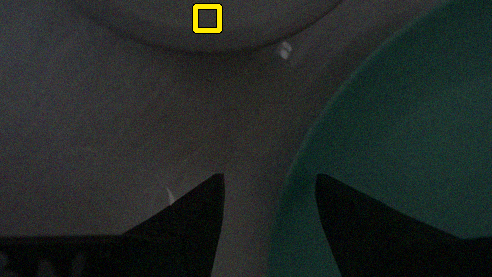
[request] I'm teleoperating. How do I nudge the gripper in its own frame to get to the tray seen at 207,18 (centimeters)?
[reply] left by 2.7 / up by 6.8 / forward by 1.7
